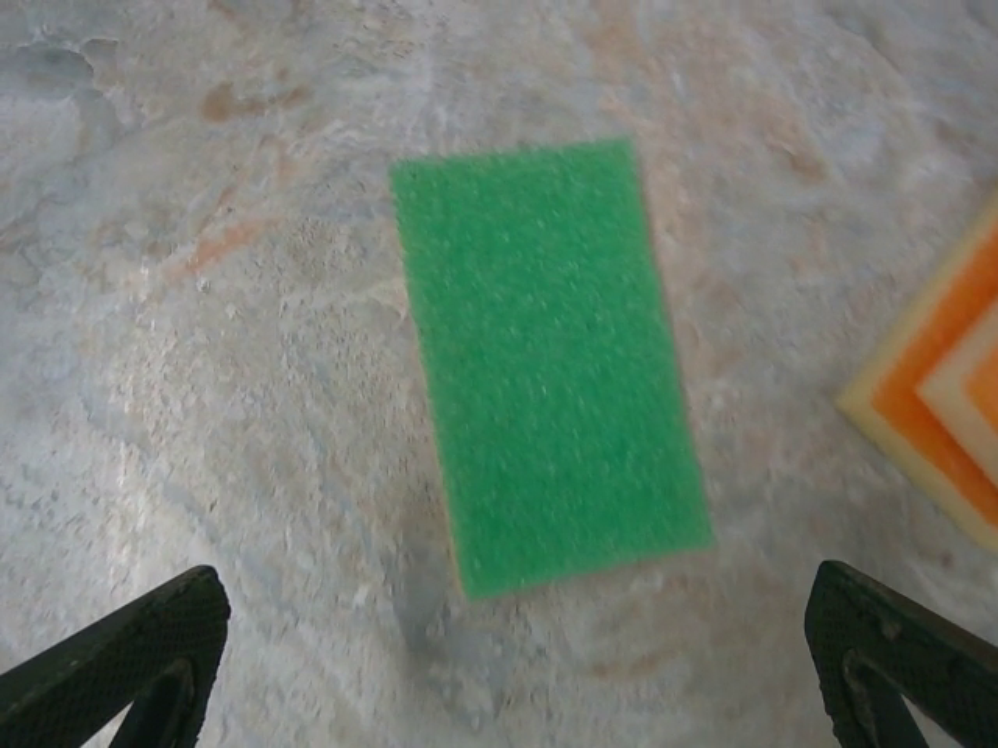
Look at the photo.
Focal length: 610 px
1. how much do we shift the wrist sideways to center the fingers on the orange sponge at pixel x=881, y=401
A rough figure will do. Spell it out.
right four inches
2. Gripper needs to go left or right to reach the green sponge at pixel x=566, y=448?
right
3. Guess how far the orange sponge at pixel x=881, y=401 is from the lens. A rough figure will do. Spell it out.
seven inches
